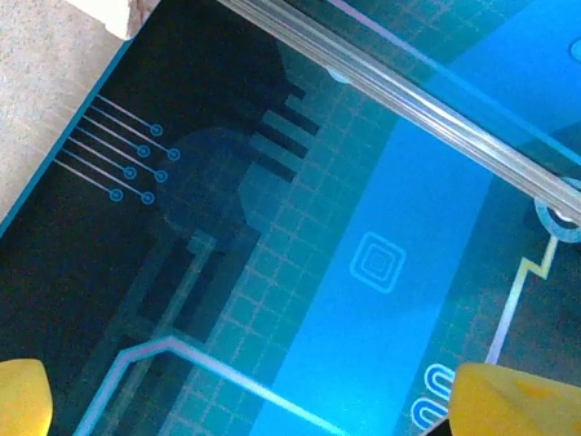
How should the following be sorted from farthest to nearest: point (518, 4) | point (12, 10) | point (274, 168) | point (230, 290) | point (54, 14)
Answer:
point (274, 168) → point (230, 290) → point (518, 4) → point (54, 14) → point (12, 10)

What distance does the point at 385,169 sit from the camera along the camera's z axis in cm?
81.1

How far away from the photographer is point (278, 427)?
69.7 centimetres

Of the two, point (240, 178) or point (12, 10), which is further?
point (240, 178)

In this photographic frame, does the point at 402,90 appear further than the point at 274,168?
Yes

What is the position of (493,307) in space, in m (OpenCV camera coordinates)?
(0.320, 0.141, 0.831)

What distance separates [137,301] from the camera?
66.1 cm

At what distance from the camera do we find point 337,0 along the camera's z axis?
0.718 meters

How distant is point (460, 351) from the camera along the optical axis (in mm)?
800

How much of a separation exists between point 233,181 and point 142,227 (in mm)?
146

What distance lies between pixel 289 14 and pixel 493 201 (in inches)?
17.75

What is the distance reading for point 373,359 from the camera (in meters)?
0.756

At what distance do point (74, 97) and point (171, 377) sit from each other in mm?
378

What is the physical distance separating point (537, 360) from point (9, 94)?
2.734 feet

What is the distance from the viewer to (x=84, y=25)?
46.6cm

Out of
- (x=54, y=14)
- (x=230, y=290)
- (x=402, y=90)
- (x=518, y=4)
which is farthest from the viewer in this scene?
(x=402, y=90)

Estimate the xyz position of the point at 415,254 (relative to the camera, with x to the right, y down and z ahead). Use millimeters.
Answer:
(191, 56, 804)

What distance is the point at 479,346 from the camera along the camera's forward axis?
81.2cm

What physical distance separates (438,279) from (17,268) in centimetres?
61.1

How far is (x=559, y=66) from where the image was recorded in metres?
0.666

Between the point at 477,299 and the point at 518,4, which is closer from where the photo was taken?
the point at 518,4

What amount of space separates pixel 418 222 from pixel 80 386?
547mm

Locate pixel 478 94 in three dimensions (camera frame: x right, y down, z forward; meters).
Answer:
(0.280, -0.185, 0.776)
